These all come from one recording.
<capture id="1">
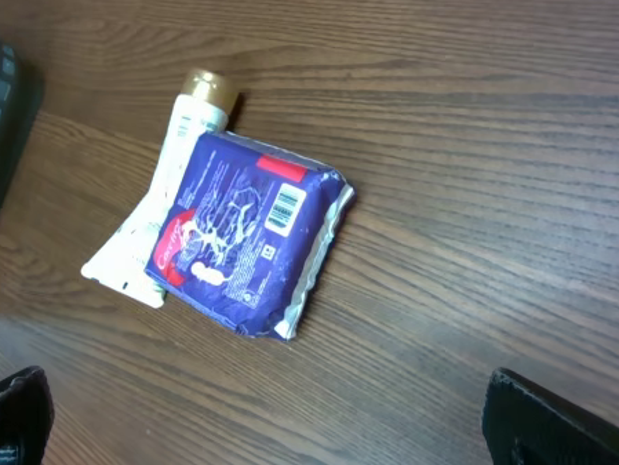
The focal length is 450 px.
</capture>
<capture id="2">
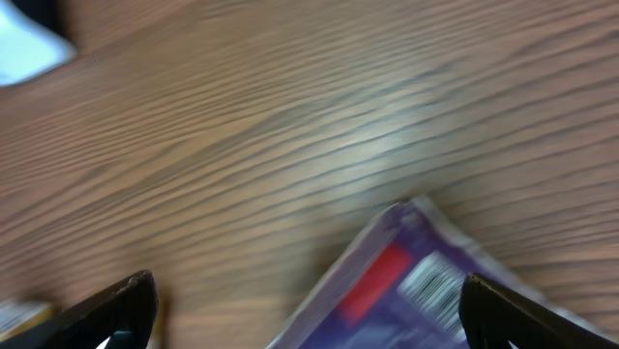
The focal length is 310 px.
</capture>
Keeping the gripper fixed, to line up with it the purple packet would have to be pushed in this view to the left.
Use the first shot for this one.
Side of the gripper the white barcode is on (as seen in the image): right
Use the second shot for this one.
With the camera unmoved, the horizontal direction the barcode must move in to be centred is left.
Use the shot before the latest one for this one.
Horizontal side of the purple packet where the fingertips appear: right
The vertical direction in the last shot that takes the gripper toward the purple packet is down.
